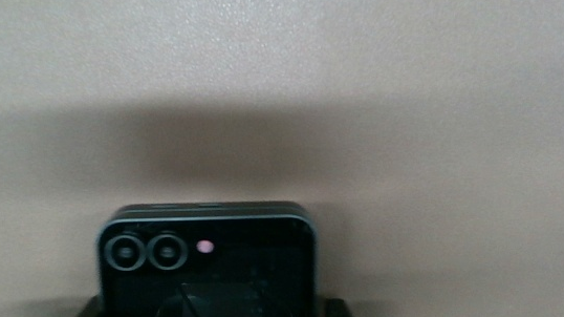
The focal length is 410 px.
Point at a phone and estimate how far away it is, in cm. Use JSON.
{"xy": [208, 295], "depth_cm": 13.2}
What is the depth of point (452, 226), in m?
0.143
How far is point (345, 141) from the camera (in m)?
0.136
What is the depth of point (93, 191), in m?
0.136
